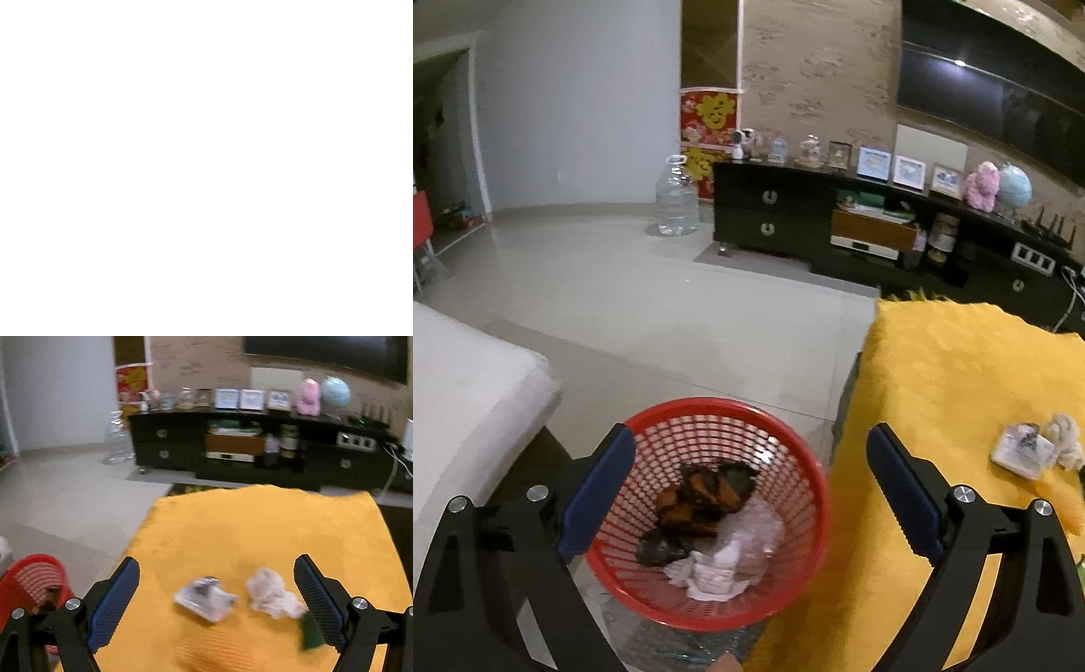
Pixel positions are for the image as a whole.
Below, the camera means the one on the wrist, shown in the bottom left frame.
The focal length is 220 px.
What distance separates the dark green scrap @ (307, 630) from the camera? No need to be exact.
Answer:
23cm.
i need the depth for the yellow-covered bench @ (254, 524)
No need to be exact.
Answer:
Maybe 44cm.
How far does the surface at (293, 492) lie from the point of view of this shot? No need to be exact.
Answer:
Its depth is about 53cm.
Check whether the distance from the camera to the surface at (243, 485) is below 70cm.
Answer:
No
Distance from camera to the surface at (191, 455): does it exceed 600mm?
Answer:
Yes
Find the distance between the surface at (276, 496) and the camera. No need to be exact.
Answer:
That's 51cm.
